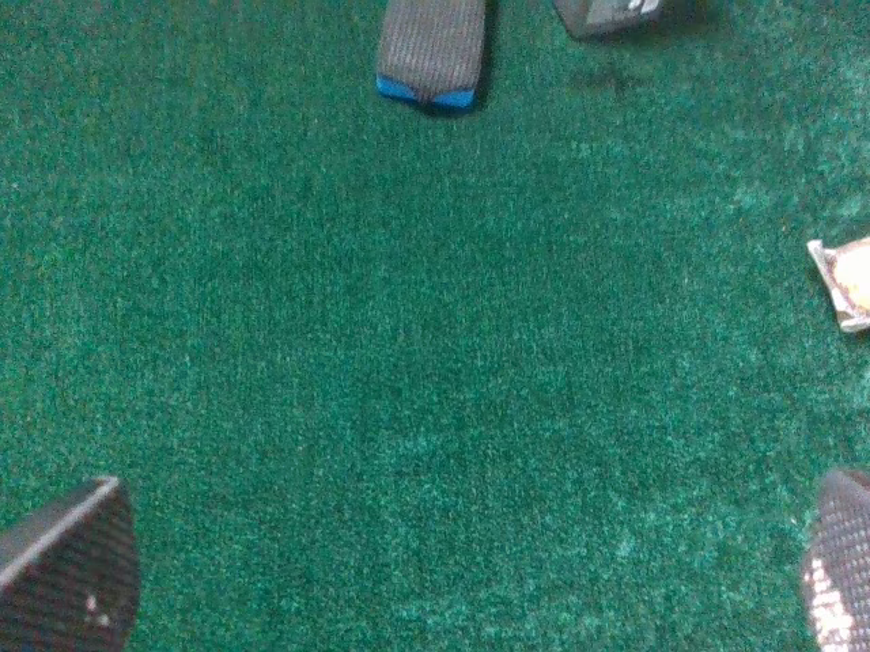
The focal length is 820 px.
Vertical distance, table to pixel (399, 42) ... 2.7 cm.
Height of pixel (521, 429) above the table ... 0.0 cm.
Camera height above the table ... 38.1 cm.
